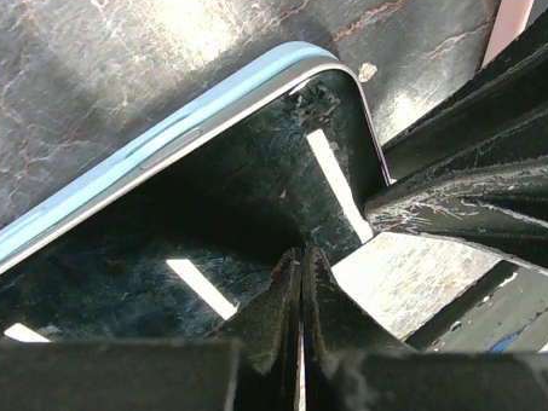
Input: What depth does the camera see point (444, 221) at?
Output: 14 centimetres
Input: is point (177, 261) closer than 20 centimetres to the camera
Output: yes
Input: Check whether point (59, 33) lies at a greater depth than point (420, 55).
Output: no
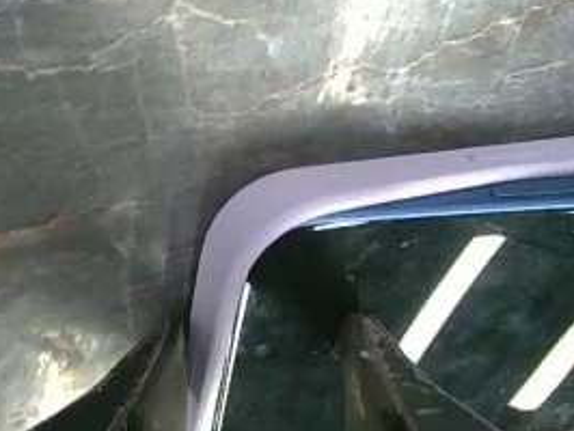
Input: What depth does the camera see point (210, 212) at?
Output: 14 centimetres
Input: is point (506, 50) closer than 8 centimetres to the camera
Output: no
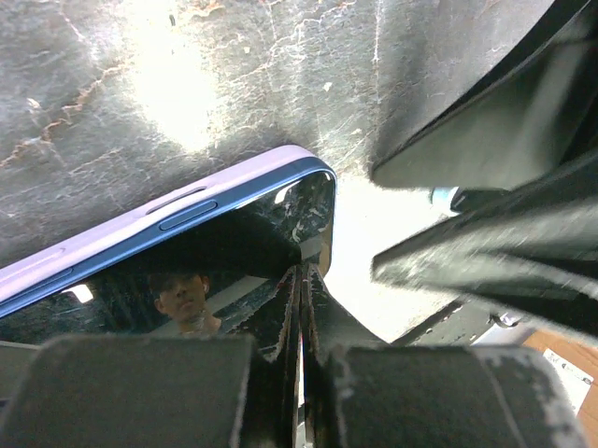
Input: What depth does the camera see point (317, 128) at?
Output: 14 centimetres
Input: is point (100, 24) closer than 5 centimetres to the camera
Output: no
